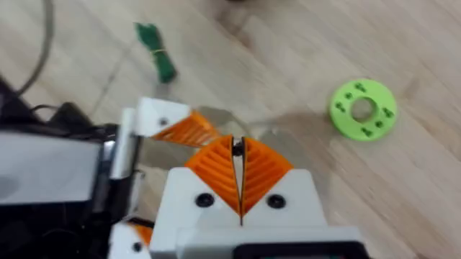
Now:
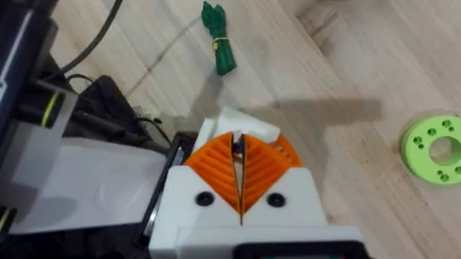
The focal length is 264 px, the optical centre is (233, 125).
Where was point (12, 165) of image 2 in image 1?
out of view
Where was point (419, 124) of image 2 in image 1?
[337, 91]
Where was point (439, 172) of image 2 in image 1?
[363, 129]
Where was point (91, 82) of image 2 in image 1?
[56, 110]
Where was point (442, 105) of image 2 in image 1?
[355, 71]
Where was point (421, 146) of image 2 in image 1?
[342, 110]
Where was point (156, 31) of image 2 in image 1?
[105, 55]
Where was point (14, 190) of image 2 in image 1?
out of view
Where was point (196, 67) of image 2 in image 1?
[143, 80]
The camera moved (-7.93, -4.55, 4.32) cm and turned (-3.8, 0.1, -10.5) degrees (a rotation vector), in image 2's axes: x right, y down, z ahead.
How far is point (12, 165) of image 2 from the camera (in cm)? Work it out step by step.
Match in image 1: out of view, so can't triangulate
Estimated depth: about 13.5 cm
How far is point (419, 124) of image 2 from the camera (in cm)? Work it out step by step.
Match in image 1: (337, 91)
Lens distortion: small
Without the rotation = (337, 91) rotated by (3.8, -0.1, 10.5) degrees = (343, 93)
Disparity in x = 343 - 419 = -76 px
Pixels from centre = 343 - 233 = 110 px
Depth = (focal length * move right - pixels from centre * move ahead) / disparity = (264 * (-7.93) - 110 * 4.32) / (-76) = (-2093.52 - 475.2) / (-76) = -2568.72 / (-76) = 33.8 cm
